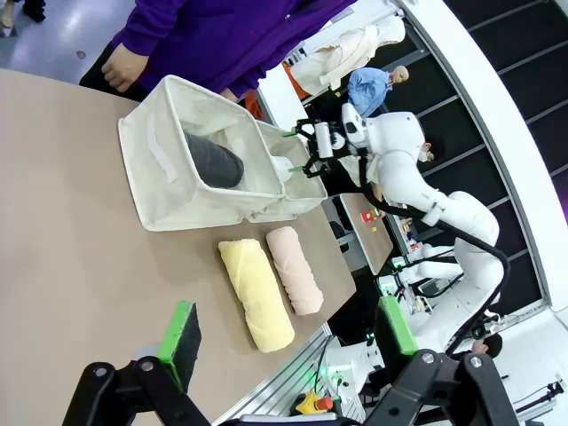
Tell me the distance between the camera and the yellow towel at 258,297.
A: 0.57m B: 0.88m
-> A
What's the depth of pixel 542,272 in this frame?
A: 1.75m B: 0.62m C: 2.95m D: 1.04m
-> C
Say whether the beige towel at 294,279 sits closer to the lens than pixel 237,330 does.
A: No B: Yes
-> A
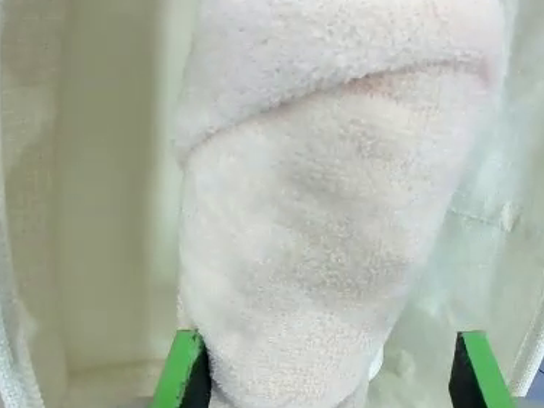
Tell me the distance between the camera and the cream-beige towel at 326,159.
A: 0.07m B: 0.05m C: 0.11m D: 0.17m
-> C
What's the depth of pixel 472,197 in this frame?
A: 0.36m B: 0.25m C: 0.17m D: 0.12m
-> B
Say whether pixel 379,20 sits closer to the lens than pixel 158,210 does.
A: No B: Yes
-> B
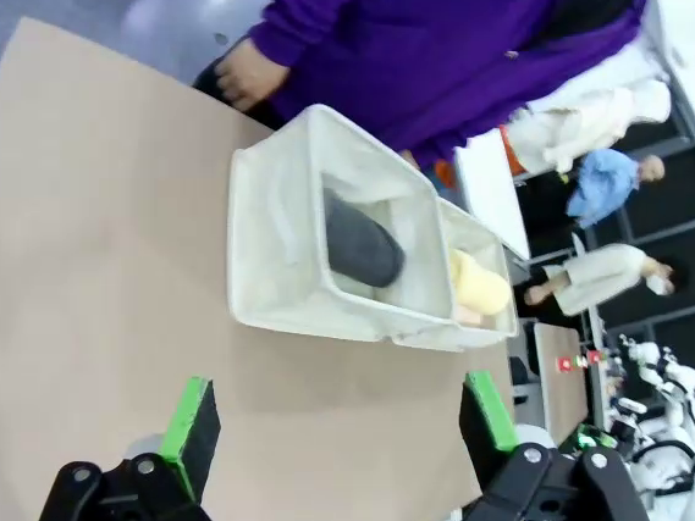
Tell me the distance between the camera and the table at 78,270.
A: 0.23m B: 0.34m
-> B
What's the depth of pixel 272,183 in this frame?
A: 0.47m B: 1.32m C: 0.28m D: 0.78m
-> A
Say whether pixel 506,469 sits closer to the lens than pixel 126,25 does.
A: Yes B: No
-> A
